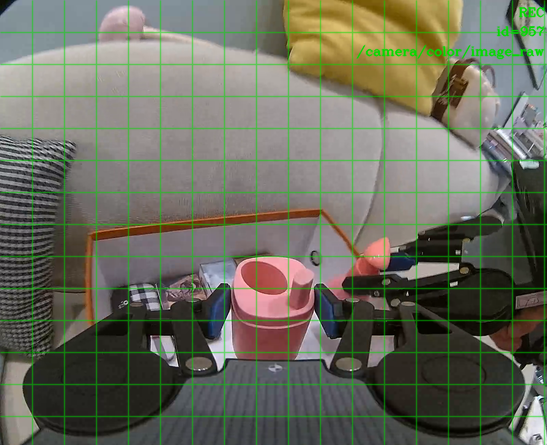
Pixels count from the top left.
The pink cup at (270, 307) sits 5 inches from the camera.
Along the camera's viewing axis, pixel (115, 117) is 8 inches out.
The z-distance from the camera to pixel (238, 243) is 12 inches.
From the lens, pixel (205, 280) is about 11 inches away.
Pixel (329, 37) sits 11 inches from the camera.
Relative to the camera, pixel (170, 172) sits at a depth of 10 inches.
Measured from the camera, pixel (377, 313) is 4 inches away.
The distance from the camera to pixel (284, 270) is 6 inches.
